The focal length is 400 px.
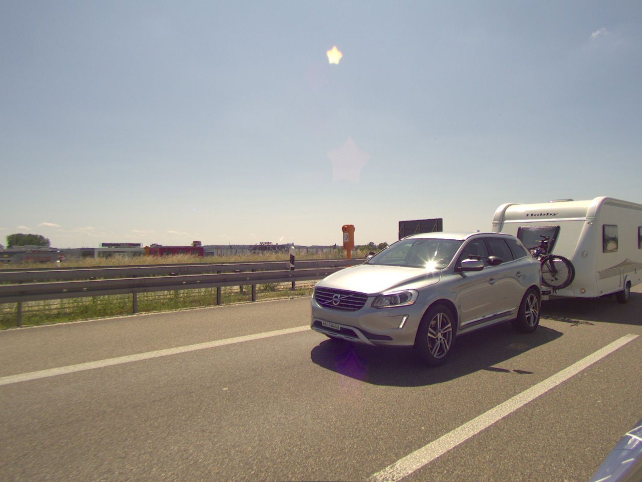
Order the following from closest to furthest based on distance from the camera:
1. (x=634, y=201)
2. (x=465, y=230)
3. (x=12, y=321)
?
(x=465, y=230), (x=12, y=321), (x=634, y=201)

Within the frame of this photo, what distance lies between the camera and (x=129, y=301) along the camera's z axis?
359 inches

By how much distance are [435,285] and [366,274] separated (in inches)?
41.3

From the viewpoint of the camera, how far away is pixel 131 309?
8.94 metres

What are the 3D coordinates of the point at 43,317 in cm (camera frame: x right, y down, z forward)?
(-560, 150, 804)

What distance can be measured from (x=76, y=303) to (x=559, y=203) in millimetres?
11041

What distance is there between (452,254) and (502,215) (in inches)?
125

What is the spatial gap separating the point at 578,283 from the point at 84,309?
10403mm

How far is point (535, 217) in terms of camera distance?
955cm

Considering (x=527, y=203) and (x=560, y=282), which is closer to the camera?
(x=560, y=282)

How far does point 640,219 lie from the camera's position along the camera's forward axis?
10655 mm

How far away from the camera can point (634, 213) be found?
404 inches

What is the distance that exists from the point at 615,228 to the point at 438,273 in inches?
270

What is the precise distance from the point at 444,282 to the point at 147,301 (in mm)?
7225

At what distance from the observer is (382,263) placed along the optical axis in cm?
610

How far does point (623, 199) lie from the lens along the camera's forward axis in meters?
9.44

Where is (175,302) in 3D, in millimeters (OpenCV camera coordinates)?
(-3601, 1469, 9865)

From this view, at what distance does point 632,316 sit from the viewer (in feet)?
25.8

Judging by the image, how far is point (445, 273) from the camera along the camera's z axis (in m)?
5.24

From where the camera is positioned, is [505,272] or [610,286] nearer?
[505,272]

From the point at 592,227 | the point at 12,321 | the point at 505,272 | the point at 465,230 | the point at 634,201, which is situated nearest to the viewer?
the point at 505,272

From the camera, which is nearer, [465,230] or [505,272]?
[505,272]

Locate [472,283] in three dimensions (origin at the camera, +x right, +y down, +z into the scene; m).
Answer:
(2.04, 0.55, 5.39)
